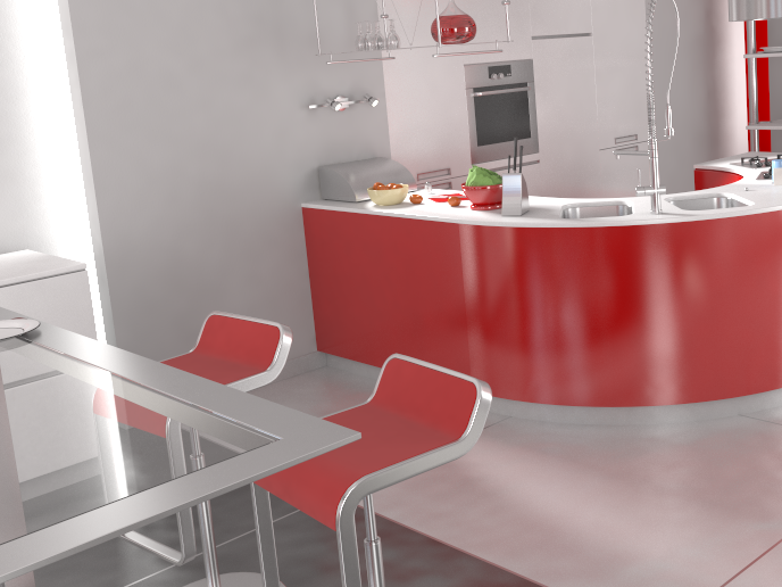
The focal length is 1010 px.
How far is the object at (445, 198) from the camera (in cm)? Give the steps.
Edge pixels: (431, 199), (466, 196)
Actual size ≈ 17.4 cm
Size in pixels = √((466 - 431)² + (199 - 196)²) = 35 px
Depth = focal length × actual size / size in pixels = 1010 × 17.4 / 35 = 502.1 cm
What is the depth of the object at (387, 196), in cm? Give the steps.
Edge pixels: (369, 197), (409, 190)
Actual size ≈ 19.7 cm
Size in pixels = √((409 - 369)² + (197 - 190)²) = 41 px
Depth = focal length × actual size / size in pixels = 1010 × 19.7 / 41 = 485.3 cm
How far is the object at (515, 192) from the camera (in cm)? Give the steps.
Edge pixels: (515, 173), (515, 216)
Actual size ≈ 18.6 cm
Size in pixels = 216 - 173 = 43 px
Depth = focal length × actual size / size in pixels = 1010 × 18.6 / 43 = 436.9 cm
